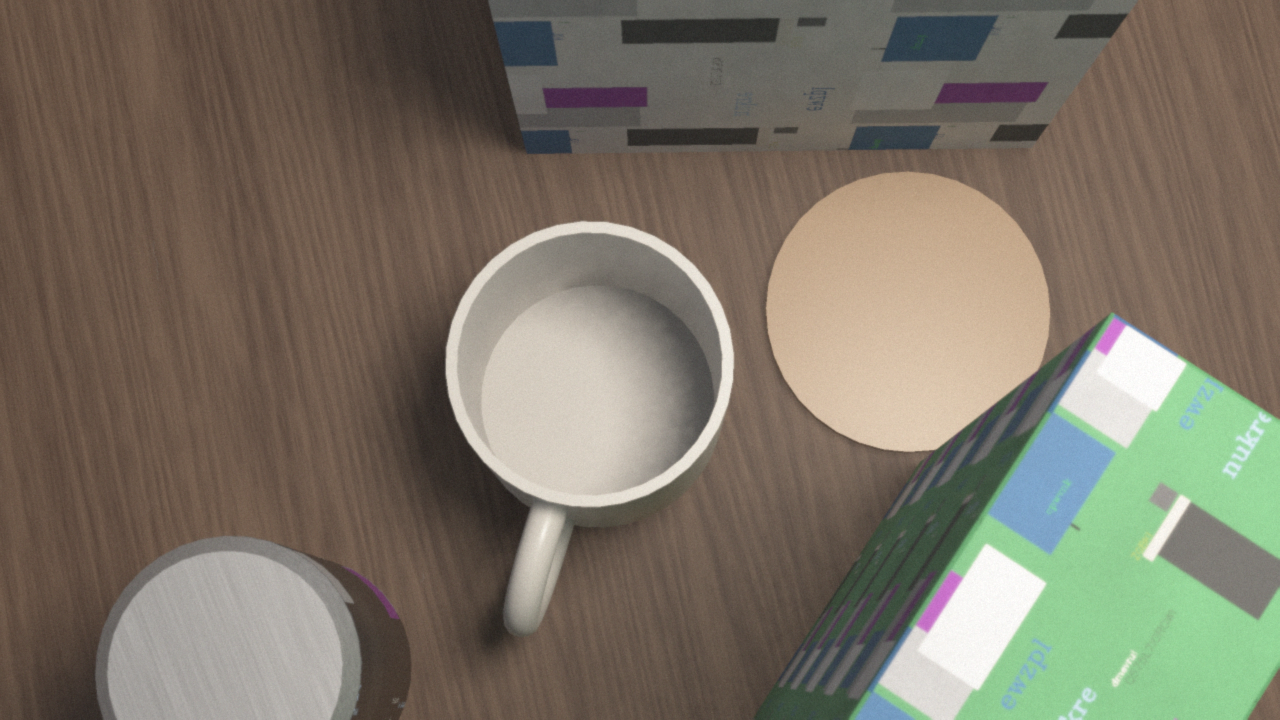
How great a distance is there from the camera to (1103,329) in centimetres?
38.4

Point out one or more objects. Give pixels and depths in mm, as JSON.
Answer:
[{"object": "coaster", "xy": [905, 309], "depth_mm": 670}]

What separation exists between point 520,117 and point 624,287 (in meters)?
0.066

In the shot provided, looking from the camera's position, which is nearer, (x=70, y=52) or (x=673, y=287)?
(x=673, y=287)

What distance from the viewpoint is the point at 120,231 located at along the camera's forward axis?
0.679m

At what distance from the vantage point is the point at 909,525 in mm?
534

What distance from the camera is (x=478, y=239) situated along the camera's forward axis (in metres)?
0.678

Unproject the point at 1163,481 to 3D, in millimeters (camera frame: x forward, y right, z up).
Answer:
(380, 91, -21)

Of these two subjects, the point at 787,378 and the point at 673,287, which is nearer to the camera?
the point at 673,287

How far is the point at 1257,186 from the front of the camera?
678mm

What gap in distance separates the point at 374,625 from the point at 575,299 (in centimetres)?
13.4

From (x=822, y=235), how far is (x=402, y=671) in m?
0.184

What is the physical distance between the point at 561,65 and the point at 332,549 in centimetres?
17.5

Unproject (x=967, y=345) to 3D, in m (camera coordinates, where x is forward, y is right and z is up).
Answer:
(0.668, 0.100, 0.004)

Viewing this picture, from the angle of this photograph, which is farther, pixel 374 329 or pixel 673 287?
pixel 374 329

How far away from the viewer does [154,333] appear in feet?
2.212

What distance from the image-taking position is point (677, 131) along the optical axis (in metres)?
0.654

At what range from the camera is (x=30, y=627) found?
662mm
